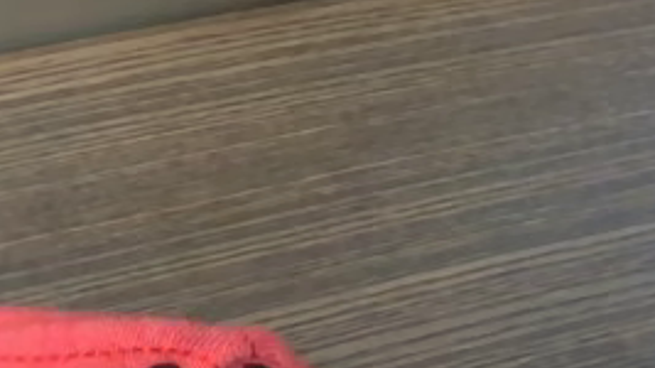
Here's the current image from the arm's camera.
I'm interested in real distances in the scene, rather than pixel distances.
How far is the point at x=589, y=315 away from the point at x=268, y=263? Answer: ~80 millimetres
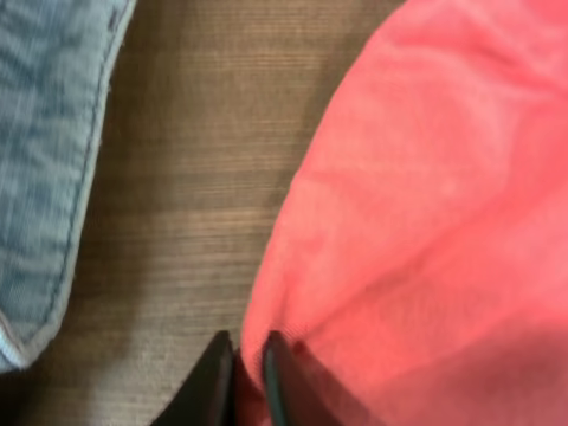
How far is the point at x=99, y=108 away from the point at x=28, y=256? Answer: ~47 millimetres
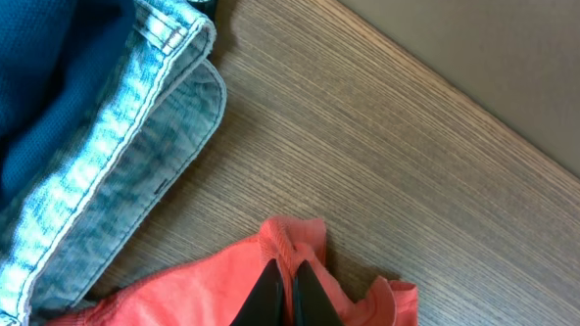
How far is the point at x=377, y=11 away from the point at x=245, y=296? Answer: ~224 millimetres
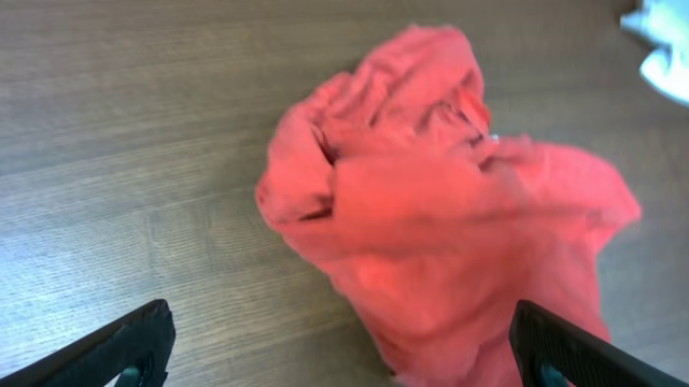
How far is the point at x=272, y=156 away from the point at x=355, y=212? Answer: ~59 millimetres
